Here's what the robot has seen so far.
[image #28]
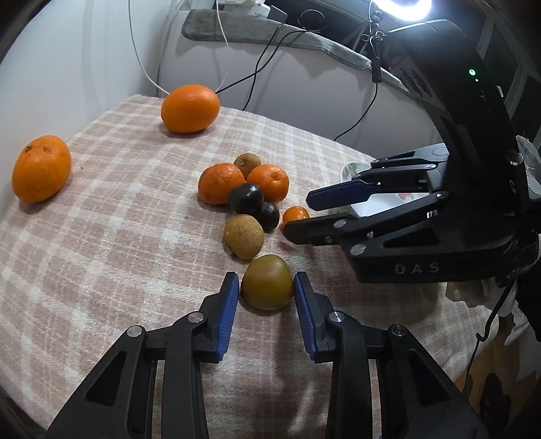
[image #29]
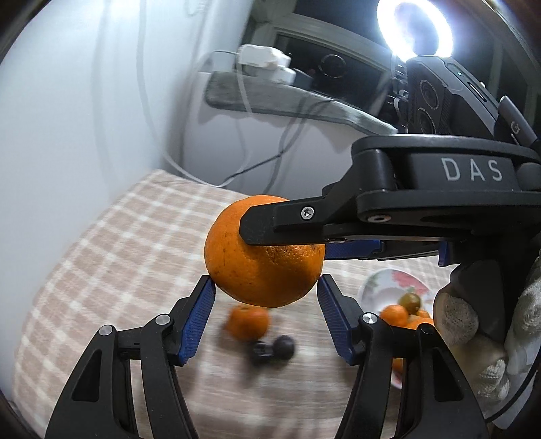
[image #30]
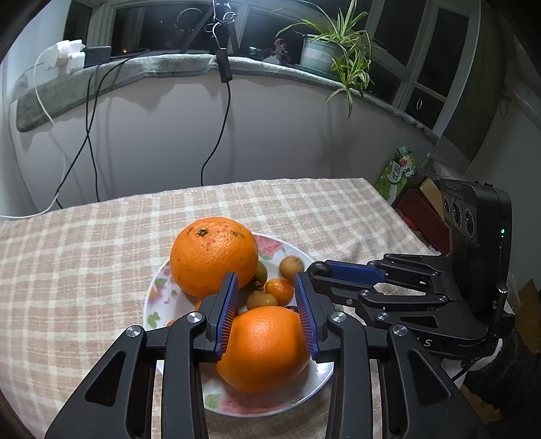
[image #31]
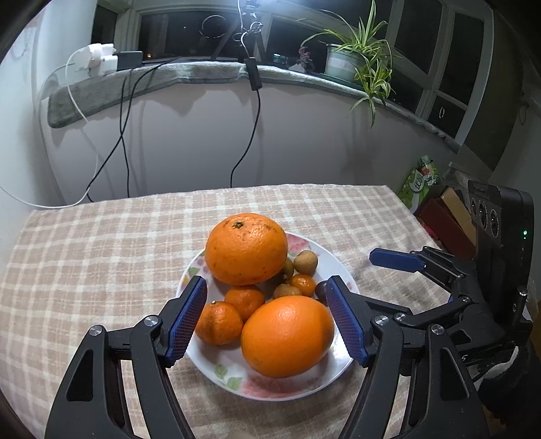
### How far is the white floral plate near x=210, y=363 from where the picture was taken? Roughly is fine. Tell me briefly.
5 in, roughly.

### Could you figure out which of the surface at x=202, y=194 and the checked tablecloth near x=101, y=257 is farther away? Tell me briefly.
Farther: the surface at x=202, y=194

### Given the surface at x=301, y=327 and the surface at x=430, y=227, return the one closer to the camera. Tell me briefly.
Closer: the surface at x=301, y=327

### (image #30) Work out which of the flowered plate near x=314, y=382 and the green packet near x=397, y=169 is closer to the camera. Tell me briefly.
The flowered plate is the nearer one.

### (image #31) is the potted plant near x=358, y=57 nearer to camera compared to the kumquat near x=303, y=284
No

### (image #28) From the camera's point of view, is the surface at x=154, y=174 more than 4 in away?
Yes

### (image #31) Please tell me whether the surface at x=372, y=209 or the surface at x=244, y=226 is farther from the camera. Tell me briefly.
Looks like the surface at x=372, y=209.

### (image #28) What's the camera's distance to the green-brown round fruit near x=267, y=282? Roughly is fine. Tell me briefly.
4 in from the camera.

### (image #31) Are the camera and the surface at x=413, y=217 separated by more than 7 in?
Yes

